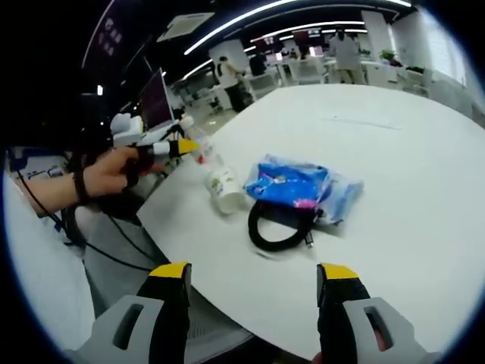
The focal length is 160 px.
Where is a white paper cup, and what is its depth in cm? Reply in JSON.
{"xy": [223, 185], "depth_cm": 29.8}
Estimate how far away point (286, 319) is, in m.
0.155
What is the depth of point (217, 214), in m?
0.336
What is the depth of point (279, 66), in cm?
252.1
